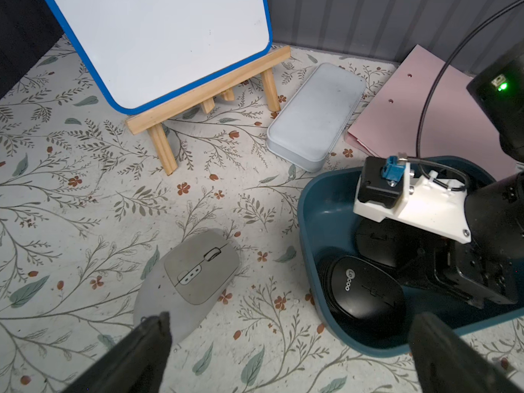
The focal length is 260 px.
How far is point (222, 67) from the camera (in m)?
0.31
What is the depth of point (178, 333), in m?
0.23
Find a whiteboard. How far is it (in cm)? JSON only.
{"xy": [163, 21], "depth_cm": 25.5}
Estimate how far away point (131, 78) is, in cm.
25.6
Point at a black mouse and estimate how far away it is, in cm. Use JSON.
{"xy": [387, 251], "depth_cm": 29.5}
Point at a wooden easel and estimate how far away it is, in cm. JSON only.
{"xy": [146, 121], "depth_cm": 26.3}
